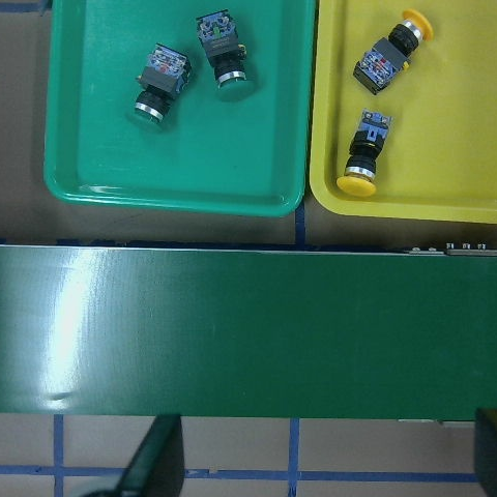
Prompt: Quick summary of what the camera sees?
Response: A top-down view of a green belt running across a workspace, with push-button switches sitting in two trays above it and dark gripper parts at the bottom edge.

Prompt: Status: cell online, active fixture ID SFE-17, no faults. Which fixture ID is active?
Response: The active fixture ID is SFE-17.

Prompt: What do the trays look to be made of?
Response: Smooth, glossy plastic

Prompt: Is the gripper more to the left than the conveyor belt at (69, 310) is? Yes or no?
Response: no

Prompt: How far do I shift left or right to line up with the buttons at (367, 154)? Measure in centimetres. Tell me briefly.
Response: For the buttons at (367, 154): 6.0 cm right.

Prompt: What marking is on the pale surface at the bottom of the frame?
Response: Blue lines cross it in a grid.

